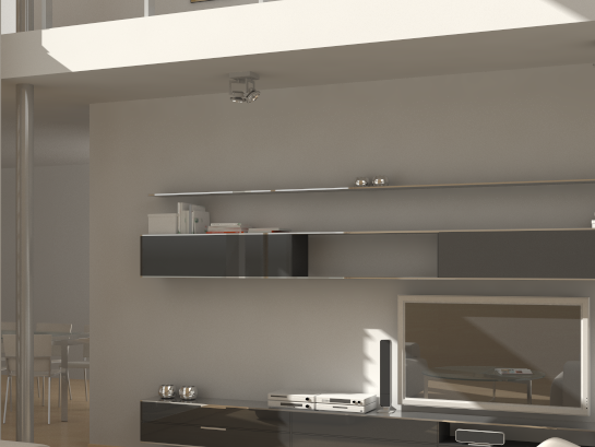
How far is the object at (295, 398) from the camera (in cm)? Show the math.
Opposite edges: (267, 398), (317, 400)
Real size ~ 34.3 cm
Size in the image = sqrt((317 - 267)**2 + (400 - 398)**2) = 50 px
Focal length ~ 970 px
Distance from the camera = focal length * real size / size in the image = 970 * 34.3 / 50 = 665.4 cm
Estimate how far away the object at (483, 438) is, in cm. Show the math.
Opposite edges: (454, 436), (505, 439)
Real size ~ 32.0 cm
Size in the image = sqrt((505 - 454)**2 + (439 - 436)**2) = 51 px
Distance from the camera = focal length * real size / size in the image = 970 * 32.0 / 51 = 608.6 cm
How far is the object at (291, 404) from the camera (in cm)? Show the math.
Opposite edges: (267, 402), (315, 406)
Real size ~ 33.3 cm
Size in the image = sqrt((315 - 267)**2 + (406 - 402)**2) = 48 px
Distance from the camera = focal length * real size / size in the image = 970 * 33.3 / 48 = 672.9 cm
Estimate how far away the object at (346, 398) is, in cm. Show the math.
Opposite edges: (315, 399), (378, 399)
Real size ~ 42.4 cm
Size in the image = 378 - 315 = 63 px
Distance from the camera = focal length * real size / size in the image = 970 * 42.4 / 63 = 652.8 cm
